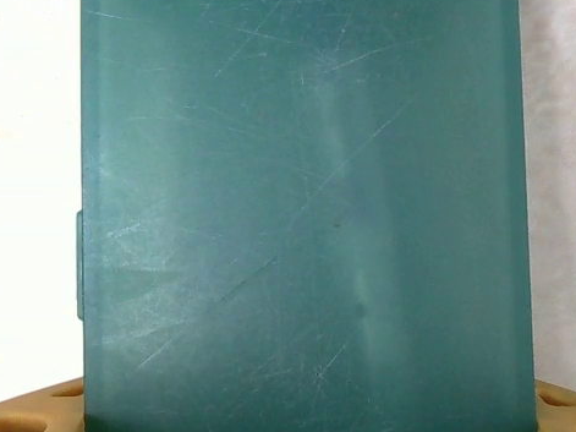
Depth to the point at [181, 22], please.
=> around 3.0 inches
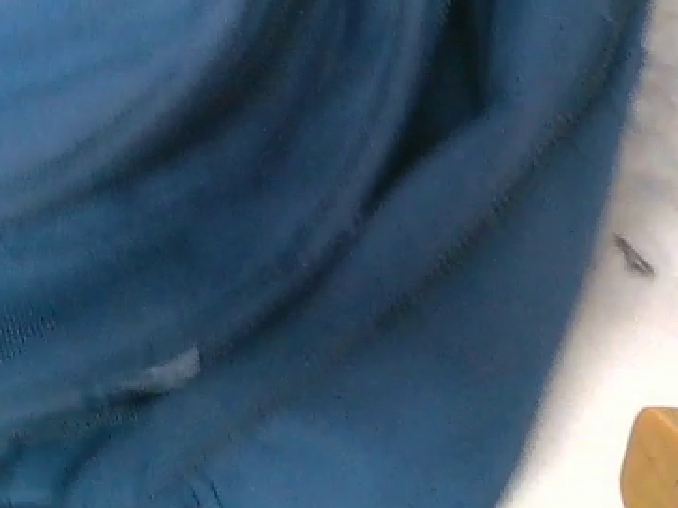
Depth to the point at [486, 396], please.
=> around 6.2 inches
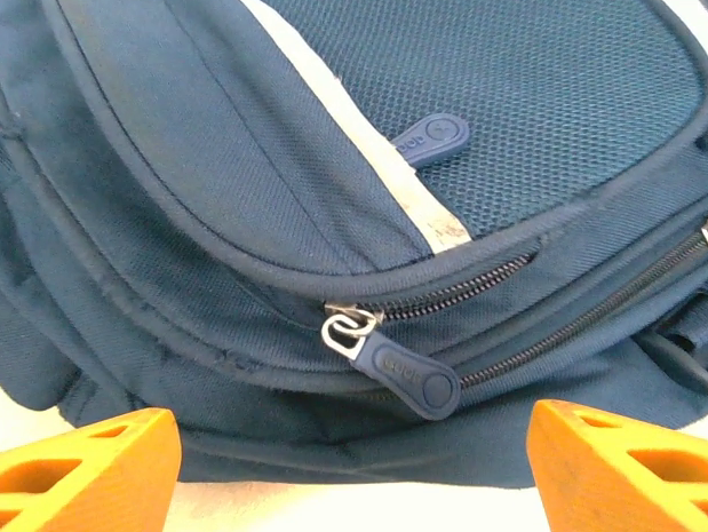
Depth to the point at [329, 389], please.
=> around 4.7 inches
